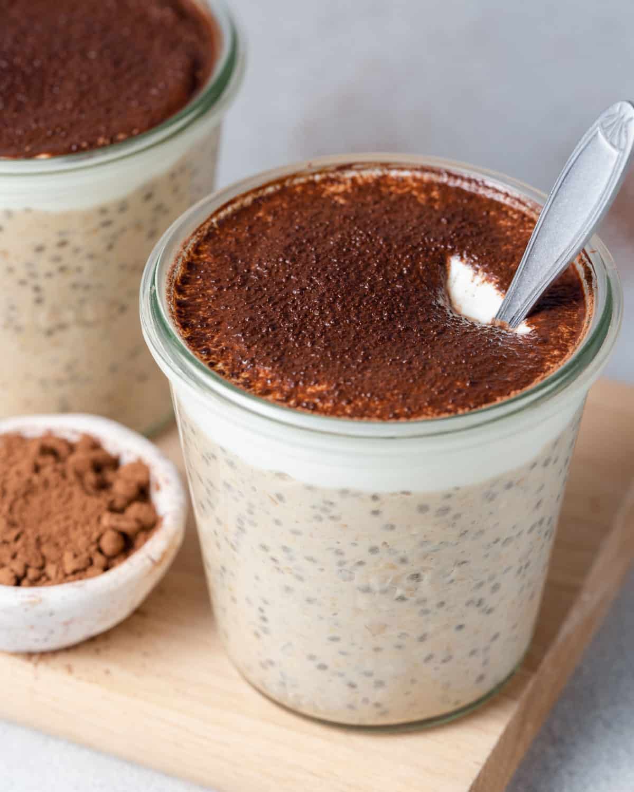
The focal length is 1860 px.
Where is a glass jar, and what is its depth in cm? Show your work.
Position in the image: (375, 515)
Edges: (244, 182), (450, 717)
Apparent span = √((450 - 244)² + (717 - 182)²) = 573 px
Actual span ≈ 10.8 cm
Depth = focal length × actual span / apparent span = 1860 × 10.8 / 573 = 35.1 cm
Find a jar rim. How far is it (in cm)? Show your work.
Position in the image: (342, 426)
Edges: (140, 299), (619, 323)
Apparent span = √((619 - 140)² + (323 - 299)²) = 480 px
Actual span ≈ 8.8 cm
Depth = focal length × actual span / apparent span = 1860 × 8.8 / 480 = 34.1 cm
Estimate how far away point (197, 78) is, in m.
0.43
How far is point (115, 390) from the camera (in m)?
0.45
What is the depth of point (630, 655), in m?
0.43
